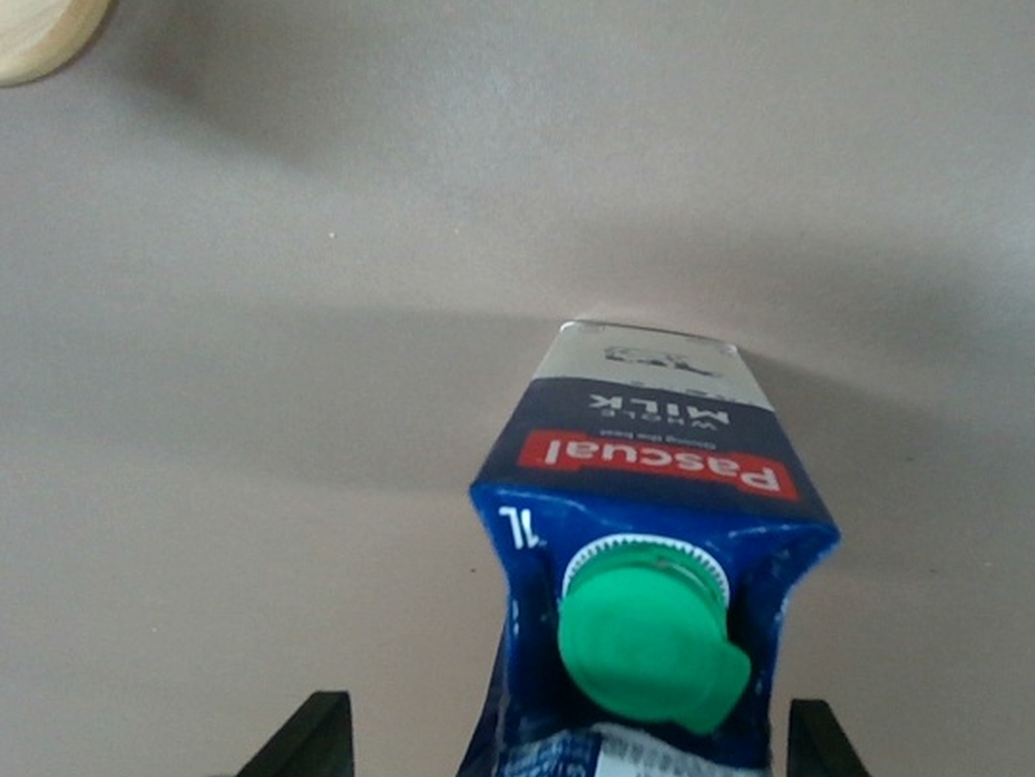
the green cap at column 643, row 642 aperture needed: 3 cm
